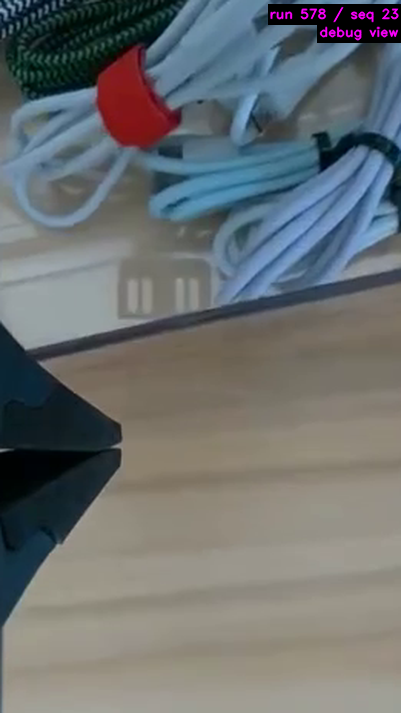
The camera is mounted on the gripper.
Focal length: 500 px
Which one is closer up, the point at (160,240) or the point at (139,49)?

the point at (139,49)

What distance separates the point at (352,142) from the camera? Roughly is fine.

about 0.15 metres

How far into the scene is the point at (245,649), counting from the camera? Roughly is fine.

about 0.16 metres

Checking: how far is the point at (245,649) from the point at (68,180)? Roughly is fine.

about 0.17 metres

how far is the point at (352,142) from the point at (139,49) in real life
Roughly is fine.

about 0.07 metres

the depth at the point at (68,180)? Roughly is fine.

about 0.18 metres

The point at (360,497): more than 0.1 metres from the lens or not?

yes

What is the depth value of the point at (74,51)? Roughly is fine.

about 0.17 metres

